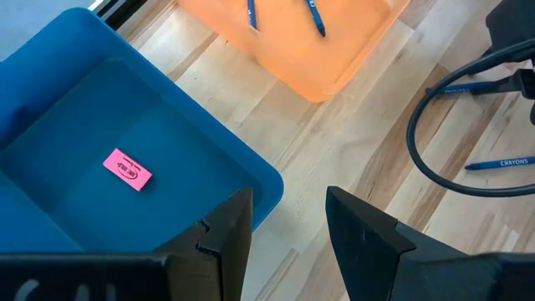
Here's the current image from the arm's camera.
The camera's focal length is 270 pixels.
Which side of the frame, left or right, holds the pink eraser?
left

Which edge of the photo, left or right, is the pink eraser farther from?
right

